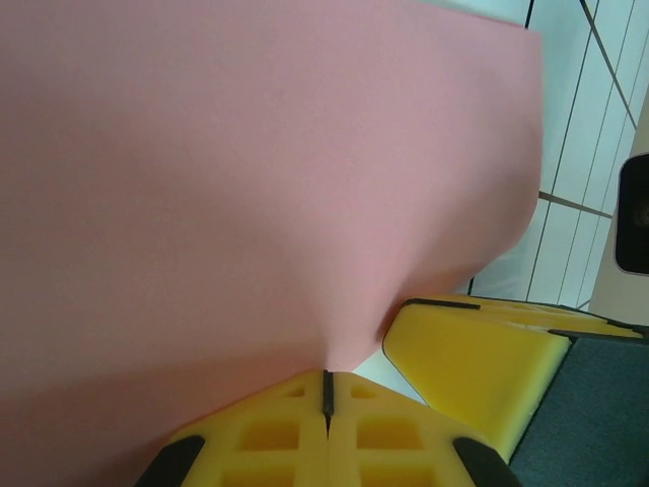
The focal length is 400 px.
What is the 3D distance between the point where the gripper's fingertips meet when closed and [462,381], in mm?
32

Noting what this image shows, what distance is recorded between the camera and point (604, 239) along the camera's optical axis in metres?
0.452

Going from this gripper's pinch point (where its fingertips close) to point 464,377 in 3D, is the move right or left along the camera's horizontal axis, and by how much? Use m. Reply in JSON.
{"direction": "right", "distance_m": 0.032}

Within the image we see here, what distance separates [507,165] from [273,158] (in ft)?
0.422

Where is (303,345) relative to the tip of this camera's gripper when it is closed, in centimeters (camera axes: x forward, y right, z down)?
(0.0, -0.6, -1.1)

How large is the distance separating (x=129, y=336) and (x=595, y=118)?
33.6 centimetres

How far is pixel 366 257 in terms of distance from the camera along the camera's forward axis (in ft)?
0.353

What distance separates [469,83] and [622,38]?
0.831 ft

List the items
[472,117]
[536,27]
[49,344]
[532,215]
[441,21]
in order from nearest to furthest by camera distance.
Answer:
1. [49,344]
2. [441,21]
3. [472,117]
4. [536,27]
5. [532,215]

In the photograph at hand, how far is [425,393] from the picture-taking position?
0.099 m

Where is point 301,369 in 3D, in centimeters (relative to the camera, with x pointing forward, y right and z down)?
(9.6, -0.5, 3.0)

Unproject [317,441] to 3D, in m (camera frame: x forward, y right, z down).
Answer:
(0.063, -0.001, 0.031)

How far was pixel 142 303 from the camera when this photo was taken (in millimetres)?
64

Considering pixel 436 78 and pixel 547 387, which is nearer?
pixel 547 387

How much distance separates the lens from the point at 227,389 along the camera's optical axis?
0.081 meters

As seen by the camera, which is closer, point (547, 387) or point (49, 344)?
point (49, 344)

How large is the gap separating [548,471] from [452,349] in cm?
3.2

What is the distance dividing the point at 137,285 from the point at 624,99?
0.433m

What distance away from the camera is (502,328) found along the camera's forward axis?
0.093 m

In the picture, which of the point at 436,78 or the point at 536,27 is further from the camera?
the point at 536,27

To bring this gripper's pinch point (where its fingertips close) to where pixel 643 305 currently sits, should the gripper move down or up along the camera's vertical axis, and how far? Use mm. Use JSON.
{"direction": "down", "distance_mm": 40}

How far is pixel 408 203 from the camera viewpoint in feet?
0.387

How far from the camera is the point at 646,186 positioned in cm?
13.4

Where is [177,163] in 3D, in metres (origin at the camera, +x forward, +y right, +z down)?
(0.064, -0.023, -0.013)

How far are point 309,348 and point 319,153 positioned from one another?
0.046 m

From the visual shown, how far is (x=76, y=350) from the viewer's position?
58 millimetres

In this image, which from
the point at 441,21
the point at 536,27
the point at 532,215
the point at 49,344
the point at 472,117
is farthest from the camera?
the point at 532,215
